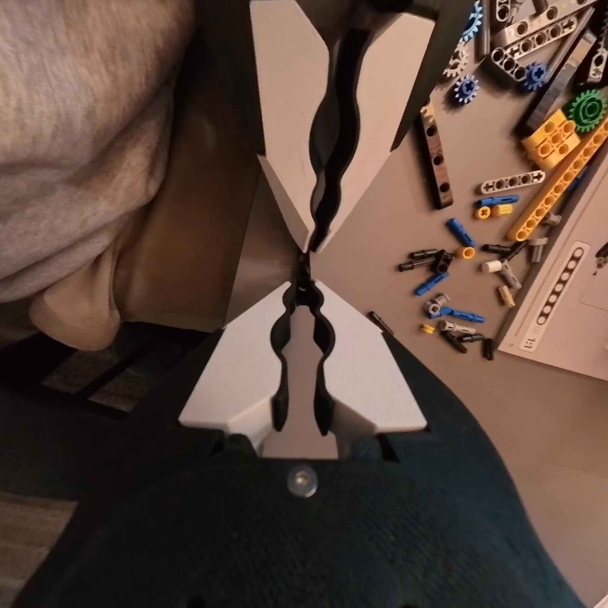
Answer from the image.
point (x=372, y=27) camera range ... 87 mm.
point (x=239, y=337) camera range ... 91 mm.
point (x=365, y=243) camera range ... 169 mm.
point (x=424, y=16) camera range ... 85 mm.
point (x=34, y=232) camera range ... 141 mm.
